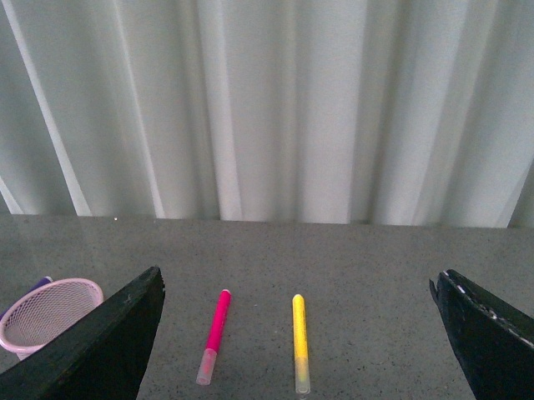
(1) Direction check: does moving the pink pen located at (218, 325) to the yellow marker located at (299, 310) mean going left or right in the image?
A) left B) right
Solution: B
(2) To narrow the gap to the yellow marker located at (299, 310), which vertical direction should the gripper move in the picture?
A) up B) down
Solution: B
